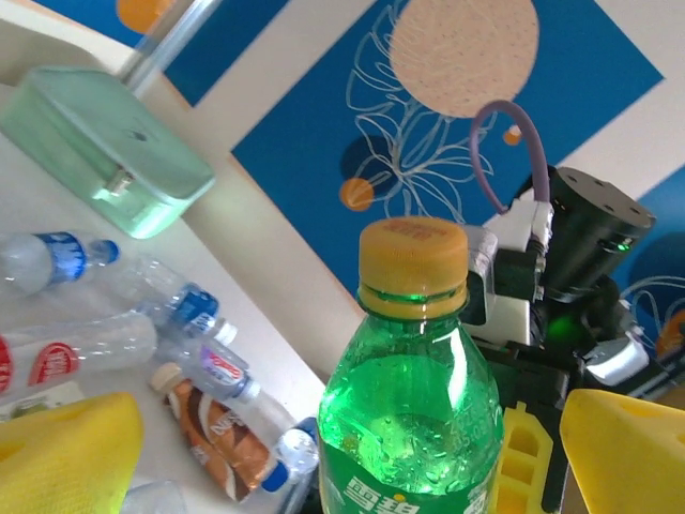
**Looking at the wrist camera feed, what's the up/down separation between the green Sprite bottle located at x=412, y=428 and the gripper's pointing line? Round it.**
That's 2 centimeters down, gripper frame.

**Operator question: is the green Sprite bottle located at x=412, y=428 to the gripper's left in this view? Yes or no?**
no

